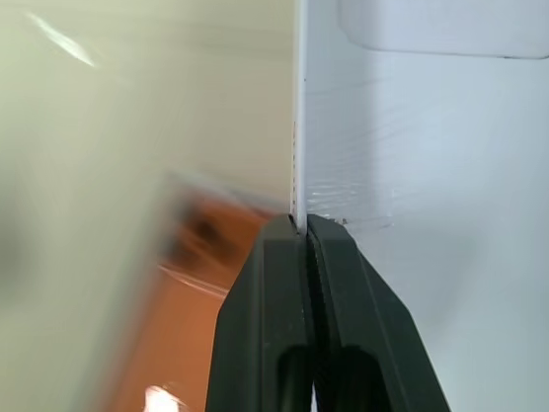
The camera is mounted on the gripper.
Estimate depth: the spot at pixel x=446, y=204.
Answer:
11.7 centimetres
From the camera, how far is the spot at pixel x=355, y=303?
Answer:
6.5 centimetres
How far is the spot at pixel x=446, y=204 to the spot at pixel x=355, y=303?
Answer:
6.7 centimetres
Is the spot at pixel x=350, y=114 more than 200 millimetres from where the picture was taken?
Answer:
nope
